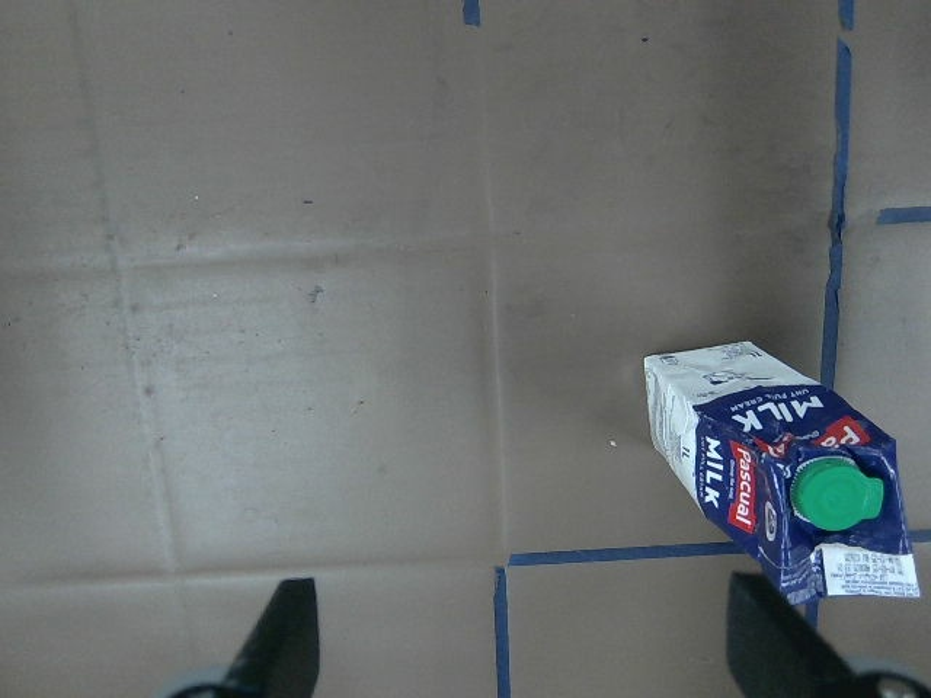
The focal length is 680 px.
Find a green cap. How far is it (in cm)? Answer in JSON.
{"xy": [832, 495], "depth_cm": 28.9}
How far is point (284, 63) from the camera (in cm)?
42.3
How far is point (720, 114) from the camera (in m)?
0.431
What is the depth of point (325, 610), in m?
0.510
